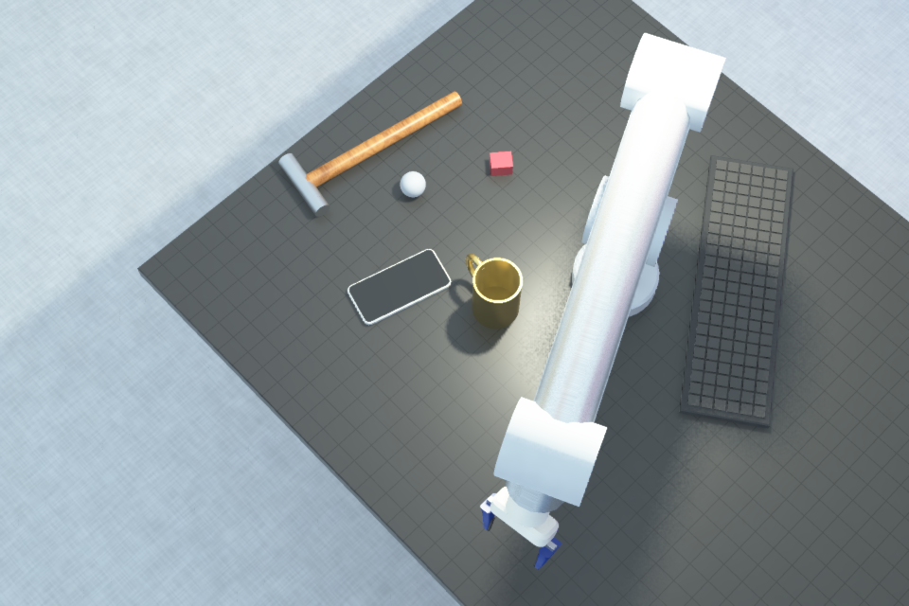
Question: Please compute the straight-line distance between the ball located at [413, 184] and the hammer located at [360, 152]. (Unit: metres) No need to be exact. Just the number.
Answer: 0.1

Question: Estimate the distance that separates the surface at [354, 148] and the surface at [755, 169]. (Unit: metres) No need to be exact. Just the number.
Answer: 0.6

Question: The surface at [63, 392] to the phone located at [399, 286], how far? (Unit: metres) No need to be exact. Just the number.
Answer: 0.9

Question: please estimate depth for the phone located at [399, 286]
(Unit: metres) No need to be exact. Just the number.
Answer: 2.0

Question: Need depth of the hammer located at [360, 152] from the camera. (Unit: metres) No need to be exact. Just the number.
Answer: 2.1

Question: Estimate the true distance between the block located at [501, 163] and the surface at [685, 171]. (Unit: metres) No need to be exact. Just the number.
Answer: 0.3

